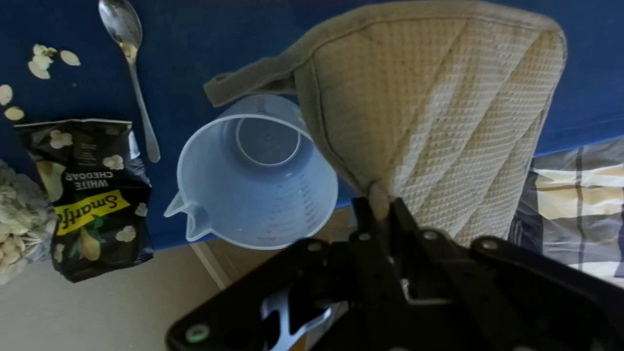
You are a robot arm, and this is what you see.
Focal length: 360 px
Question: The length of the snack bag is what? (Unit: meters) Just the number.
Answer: 0.165

